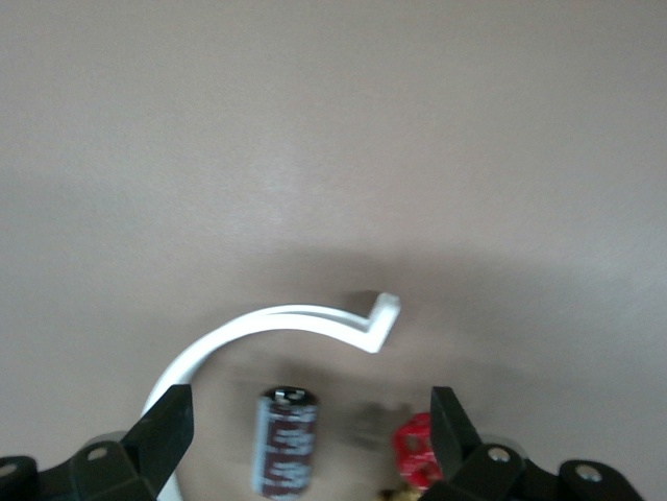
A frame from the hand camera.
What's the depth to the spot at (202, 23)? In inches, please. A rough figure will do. 9 in.
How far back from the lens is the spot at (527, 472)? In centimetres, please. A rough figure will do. 10 cm.
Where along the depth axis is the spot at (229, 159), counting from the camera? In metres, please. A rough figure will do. 0.22 m.
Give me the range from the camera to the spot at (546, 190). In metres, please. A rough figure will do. 0.21 m.
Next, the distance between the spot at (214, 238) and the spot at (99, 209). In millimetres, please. 68 mm.
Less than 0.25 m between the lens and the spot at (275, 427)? Yes.
